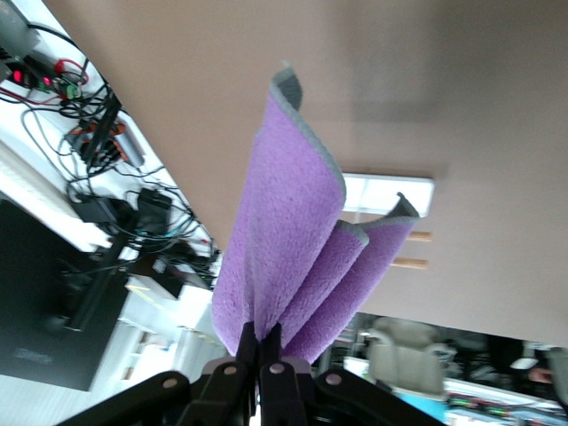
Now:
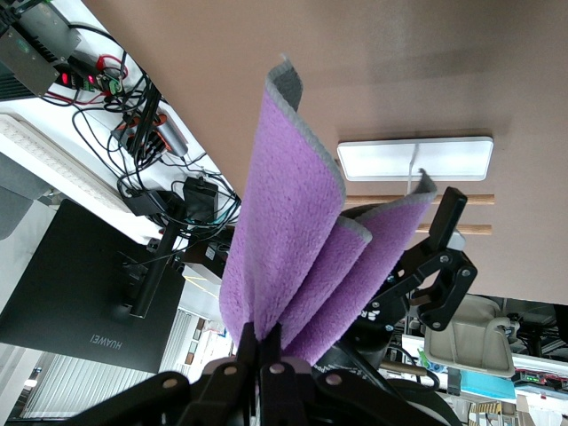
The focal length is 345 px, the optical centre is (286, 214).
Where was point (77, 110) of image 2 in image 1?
[28, 109]
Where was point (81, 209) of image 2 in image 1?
[20, 210]
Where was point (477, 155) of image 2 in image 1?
[420, 194]
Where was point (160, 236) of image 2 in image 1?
[108, 245]
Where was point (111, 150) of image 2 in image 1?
[62, 154]
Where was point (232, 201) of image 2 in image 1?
[186, 215]
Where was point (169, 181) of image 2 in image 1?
[123, 190]
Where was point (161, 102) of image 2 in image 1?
[120, 112]
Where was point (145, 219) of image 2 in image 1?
[93, 227]
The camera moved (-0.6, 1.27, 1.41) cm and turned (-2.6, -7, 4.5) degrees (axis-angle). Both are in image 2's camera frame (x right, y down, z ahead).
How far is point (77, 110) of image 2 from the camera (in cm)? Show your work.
Same point in image 1: (28, 109)
Lens distortion: small
With the camera's turn undone = (28, 109) rotated by (2.6, 7, -4.5) degrees = (78, 118)
Parallax in y = 118 − 110 = 8 px, too small to triangulate
Depth by eye ≈ 69.8 cm
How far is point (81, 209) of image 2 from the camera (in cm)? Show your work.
Same point in image 1: (20, 210)
Lens distortion: small
With the camera's turn undone = (20, 210) rotated by (2.6, 7, -4.5) degrees = (81, 213)
Parallax in y = 213 − 209 = 4 px, too small to triangulate
Depth by eye ≈ 82.7 cm
